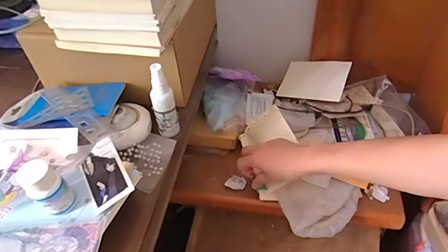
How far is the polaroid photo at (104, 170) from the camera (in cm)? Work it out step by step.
Edge pixels: (93, 146), (119, 201)
Actual size ≈ 6.9 cm
Size in the image = sqrt((119 - 93)^2 + (201 - 146)^2) = 61 px
Focal length ≈ 350 px
Depth = focal length * actual size / size in the image = 350 * 6.9 / 61 = 39.6 cm
